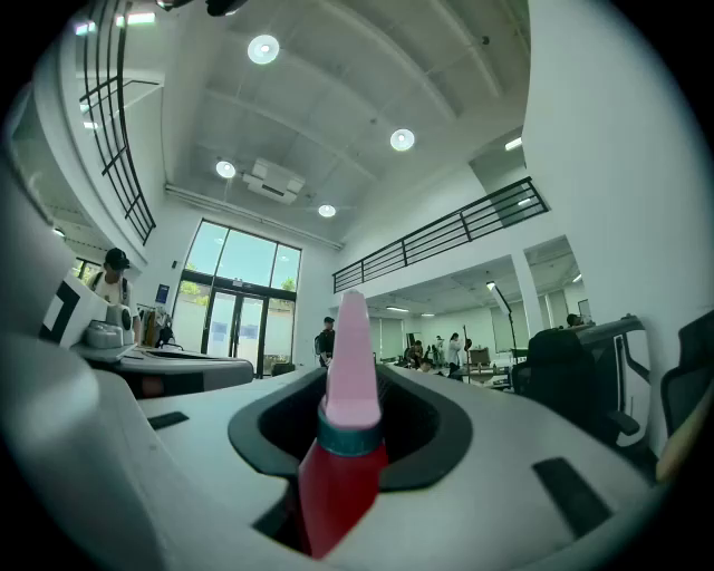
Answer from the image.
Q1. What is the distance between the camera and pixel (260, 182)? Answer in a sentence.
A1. From the lens, pixel (260, 182) is about 3.44 m away.

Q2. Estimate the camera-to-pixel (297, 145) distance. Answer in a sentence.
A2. Pixel (297, 145) lies at roughly 3.38 m from the camera.

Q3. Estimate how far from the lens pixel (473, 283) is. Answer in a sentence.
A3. In camera coordinates, pixel (473, 283) has a depth of 3.55 m.

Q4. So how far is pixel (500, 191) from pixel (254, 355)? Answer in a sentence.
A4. The estimated distance from pixel (254, 355) to pixel (500, 191) is 6.34 m.

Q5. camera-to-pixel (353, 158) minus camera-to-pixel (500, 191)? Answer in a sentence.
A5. Subtracting the depth of pixel (500, 191) from that of pixel (353, 158) gives 1.79 m.

